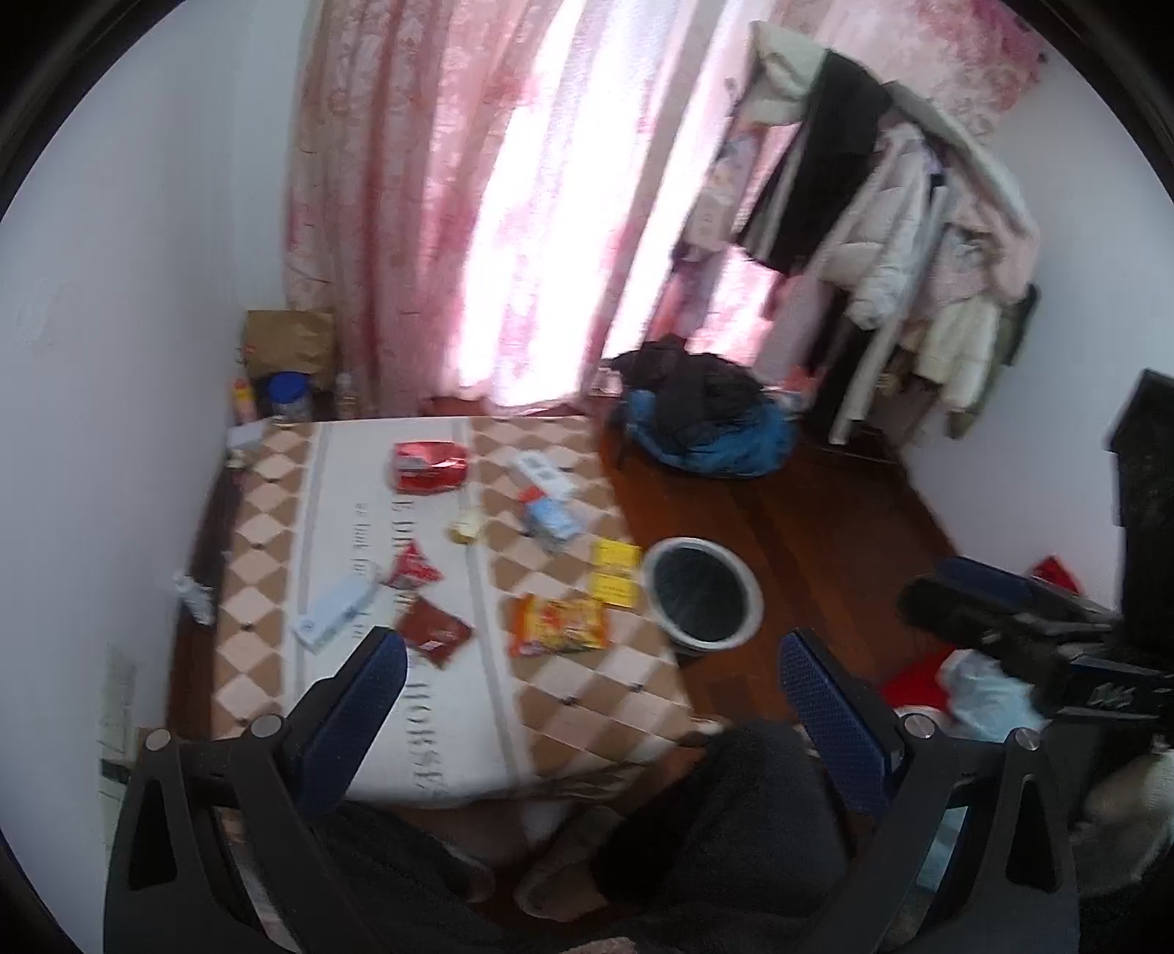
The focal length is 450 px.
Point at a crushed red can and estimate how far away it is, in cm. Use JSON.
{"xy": [422, 465], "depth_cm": 56.2}
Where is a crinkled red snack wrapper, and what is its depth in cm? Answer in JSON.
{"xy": [413, 571], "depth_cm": 50.5}
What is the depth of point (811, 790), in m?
0.360
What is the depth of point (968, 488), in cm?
144.5
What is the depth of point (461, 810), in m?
0.661
